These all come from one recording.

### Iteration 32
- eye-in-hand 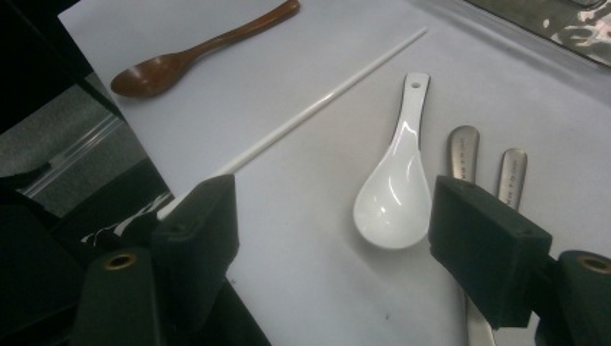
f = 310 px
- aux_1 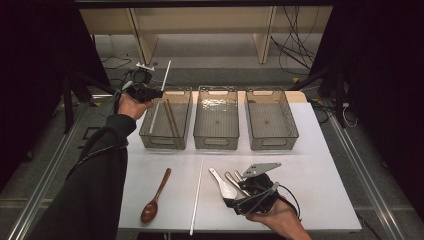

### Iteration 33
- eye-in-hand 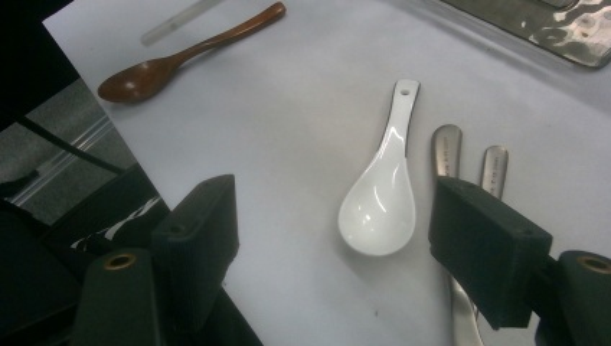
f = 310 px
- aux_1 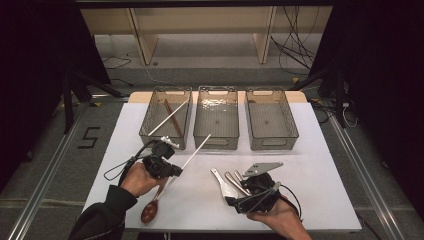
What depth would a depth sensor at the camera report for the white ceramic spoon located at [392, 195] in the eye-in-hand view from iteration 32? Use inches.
7.3 inches
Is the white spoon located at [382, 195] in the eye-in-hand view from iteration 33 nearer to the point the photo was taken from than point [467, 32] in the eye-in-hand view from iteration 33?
Yes
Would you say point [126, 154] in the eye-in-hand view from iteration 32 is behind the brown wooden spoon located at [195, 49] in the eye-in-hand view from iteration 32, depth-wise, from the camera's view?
Yes
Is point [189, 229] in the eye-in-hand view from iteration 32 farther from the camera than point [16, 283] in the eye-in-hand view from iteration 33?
No
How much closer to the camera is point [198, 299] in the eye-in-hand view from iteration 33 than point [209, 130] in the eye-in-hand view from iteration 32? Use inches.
7.1 inches
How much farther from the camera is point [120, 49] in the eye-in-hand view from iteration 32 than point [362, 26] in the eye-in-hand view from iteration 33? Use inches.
2.2 inches
